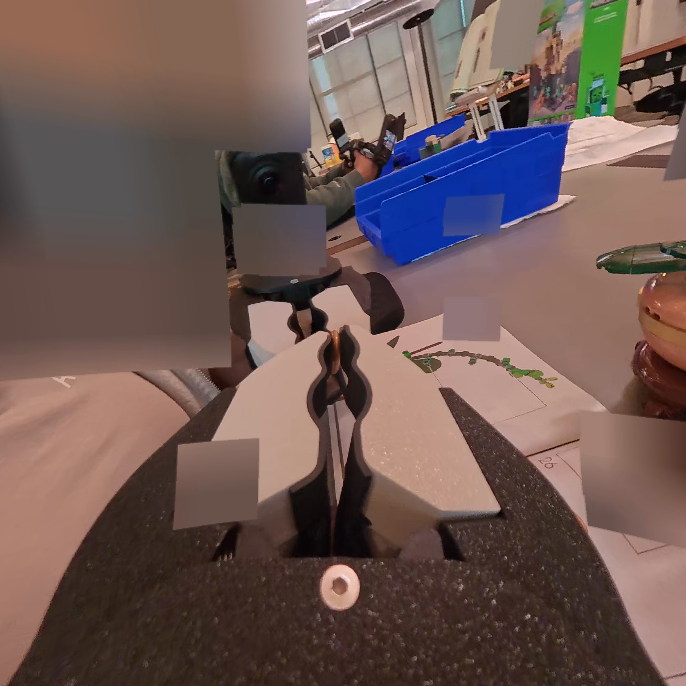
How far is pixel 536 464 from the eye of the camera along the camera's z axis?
188 mm

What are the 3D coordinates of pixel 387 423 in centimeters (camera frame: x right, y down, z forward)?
(1.1, 2.1, 8.2)

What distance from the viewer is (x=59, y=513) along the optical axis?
0.541 ft

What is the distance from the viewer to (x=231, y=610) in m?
0.04

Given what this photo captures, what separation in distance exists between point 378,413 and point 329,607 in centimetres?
4.5

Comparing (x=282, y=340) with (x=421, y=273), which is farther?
(x=421, y=273)

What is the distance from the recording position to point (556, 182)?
50.0 cm

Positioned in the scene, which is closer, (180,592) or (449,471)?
(180,592)

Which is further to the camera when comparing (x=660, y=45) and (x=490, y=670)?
(x=660, y=45)

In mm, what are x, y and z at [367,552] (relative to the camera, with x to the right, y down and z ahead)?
(14, 114, 173)

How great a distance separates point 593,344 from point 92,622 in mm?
310

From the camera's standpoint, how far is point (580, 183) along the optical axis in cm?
56.6

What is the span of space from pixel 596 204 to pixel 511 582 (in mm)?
583

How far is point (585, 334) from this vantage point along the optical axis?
263mm

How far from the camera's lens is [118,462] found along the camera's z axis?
0.662ft

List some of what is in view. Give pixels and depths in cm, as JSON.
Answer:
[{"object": "booklet", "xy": [481, 374], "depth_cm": 26.5}, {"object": "blue bin", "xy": [459, 187], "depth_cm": 47.6}]

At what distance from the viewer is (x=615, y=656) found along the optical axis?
0.04 m

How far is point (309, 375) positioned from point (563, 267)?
0.37m
